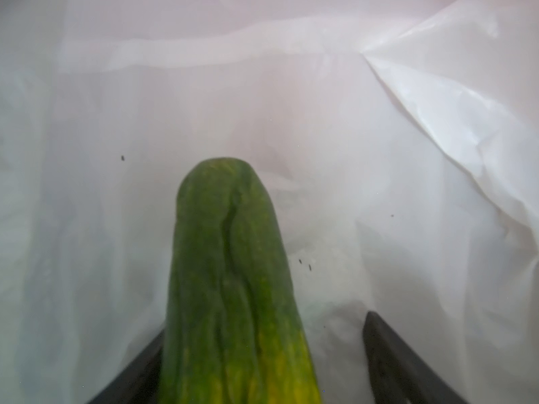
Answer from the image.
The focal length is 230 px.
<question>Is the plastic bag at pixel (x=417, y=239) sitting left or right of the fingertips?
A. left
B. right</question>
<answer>B. right</answer>
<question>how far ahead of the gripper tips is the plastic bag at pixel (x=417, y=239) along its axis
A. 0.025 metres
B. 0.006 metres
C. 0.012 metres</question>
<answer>A. 0.025 metres</answer>
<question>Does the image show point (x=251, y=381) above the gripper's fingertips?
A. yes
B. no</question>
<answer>B. no</answer>
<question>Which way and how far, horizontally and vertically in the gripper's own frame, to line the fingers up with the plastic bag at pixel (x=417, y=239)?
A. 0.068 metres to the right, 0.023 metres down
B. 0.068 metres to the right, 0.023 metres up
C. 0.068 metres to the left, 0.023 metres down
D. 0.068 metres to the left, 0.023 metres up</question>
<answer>B. 0.068 metres to the right, 0.023 metres up</answer>
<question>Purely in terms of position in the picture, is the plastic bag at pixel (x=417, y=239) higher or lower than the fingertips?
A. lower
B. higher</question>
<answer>B. higher</answer>
